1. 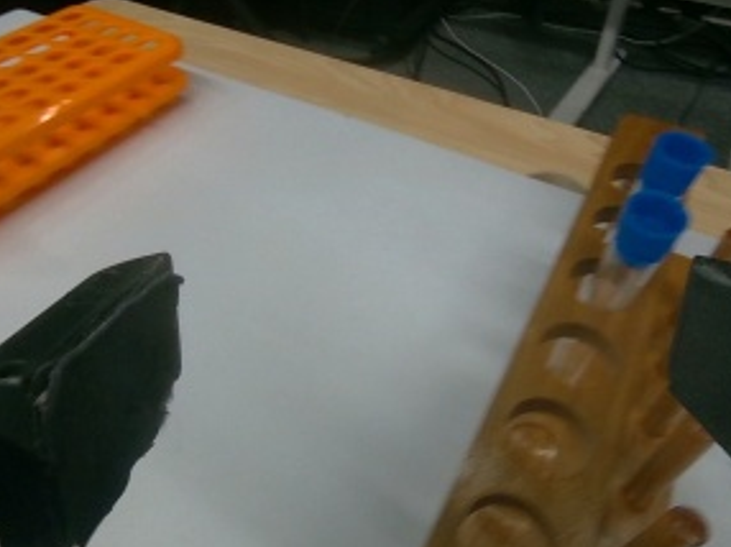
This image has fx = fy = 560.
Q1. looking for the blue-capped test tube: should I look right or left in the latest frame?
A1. Right.

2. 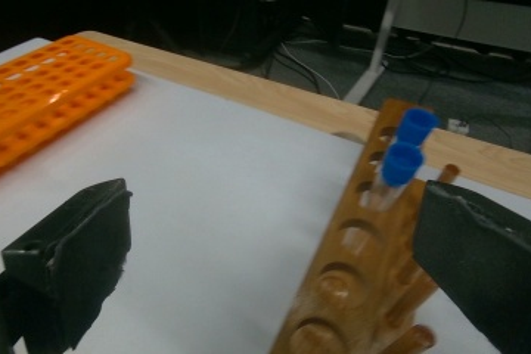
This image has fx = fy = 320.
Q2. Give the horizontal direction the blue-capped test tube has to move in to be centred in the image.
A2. Left.

